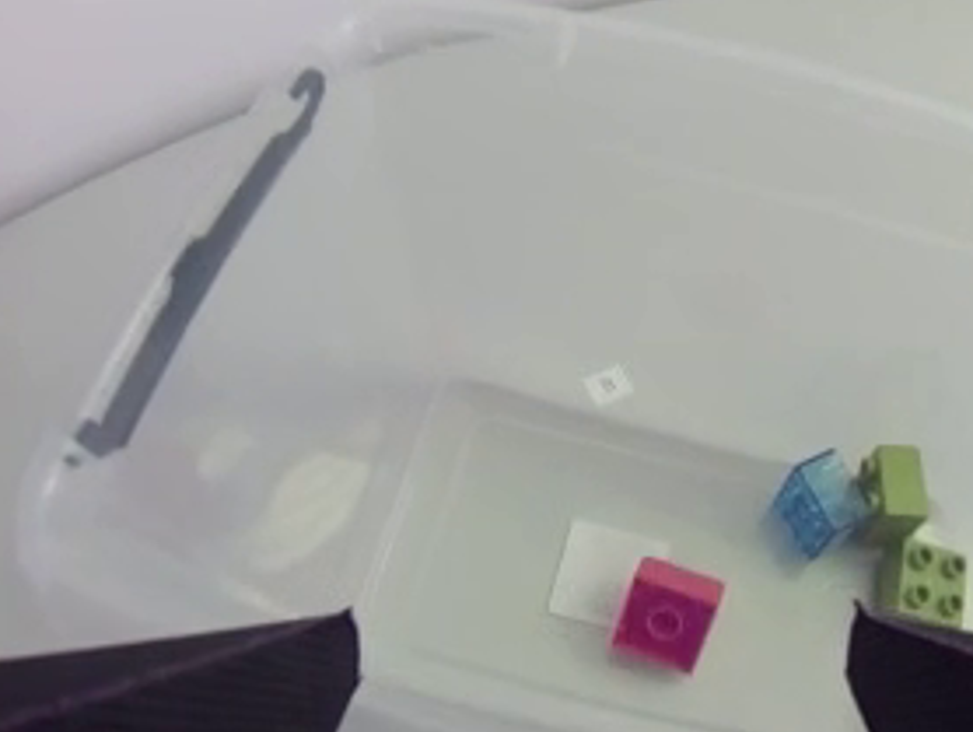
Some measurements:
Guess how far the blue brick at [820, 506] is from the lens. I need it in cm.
29.4 cm
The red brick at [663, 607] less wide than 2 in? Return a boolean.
true
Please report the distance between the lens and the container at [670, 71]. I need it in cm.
20.0 cm
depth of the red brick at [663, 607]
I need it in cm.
27.8 cm
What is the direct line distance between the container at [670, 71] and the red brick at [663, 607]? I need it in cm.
17.9 cm
